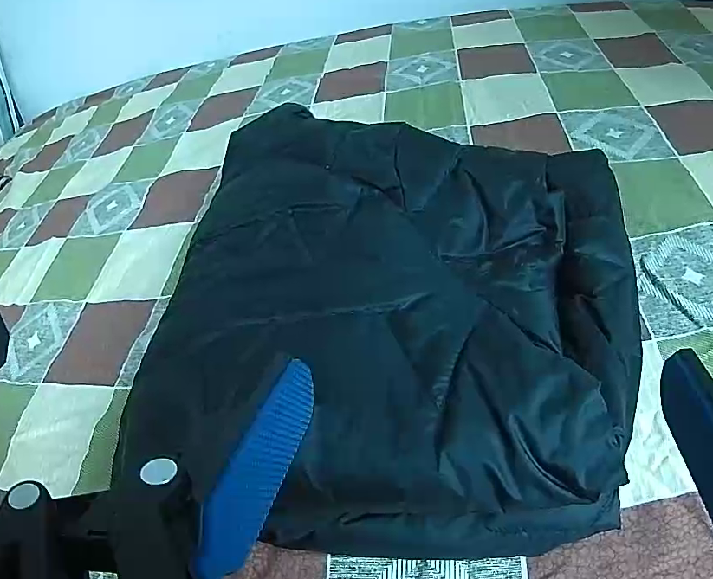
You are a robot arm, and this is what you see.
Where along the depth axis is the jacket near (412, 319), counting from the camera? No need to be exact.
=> 245 millimetres.
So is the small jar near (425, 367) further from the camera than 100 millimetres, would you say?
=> No small jar in view.
